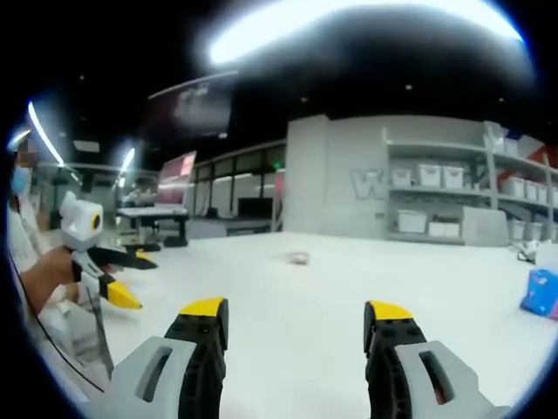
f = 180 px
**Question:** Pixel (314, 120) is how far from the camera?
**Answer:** It's 9.4 feet away.

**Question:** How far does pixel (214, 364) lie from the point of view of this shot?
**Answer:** Roughly 0.2 feet from the viewpoint.

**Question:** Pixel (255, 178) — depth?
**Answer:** That's 13.6 feet.

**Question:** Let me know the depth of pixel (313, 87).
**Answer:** Somewhere near 7.6 feet.

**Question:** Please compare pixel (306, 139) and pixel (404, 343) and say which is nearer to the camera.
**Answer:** Pixel (404, 343) is the nearer one.

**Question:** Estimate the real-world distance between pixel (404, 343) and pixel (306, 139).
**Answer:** ~10.4 feet

